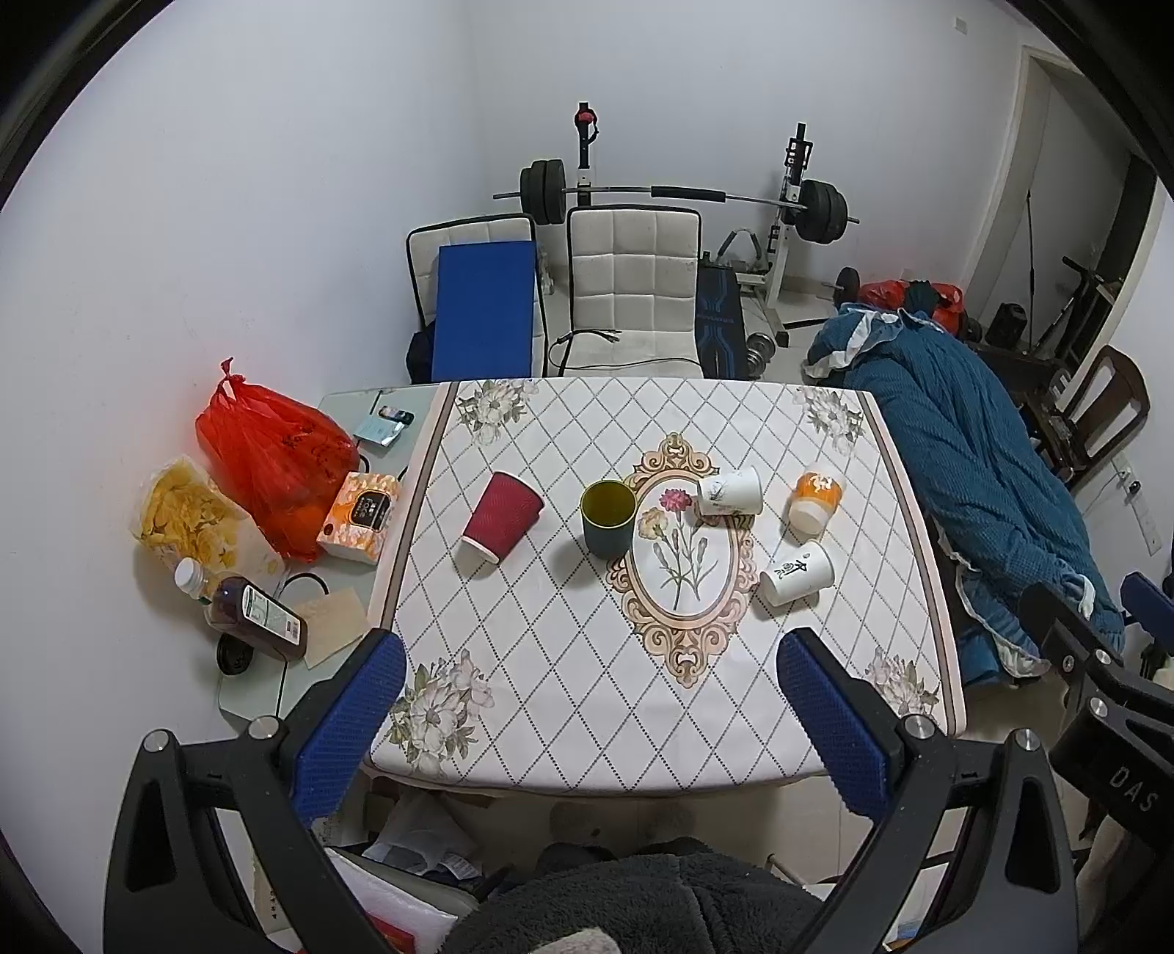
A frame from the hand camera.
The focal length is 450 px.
> Should the sauce bottle at (x=257, y=617) be slid right or left to be centred horizontally, assuming the camera doesn't move?
right
> Across the image, toward the red bag at (x=272, y=456), which way does the dark green cup at (x=607, y=518) need to go? Left or right?
left
> If you use the orange box at (x=360, y=516) as a reference, is the dark green cup at (x=607, y=518) on the left or the right in the photo?
right
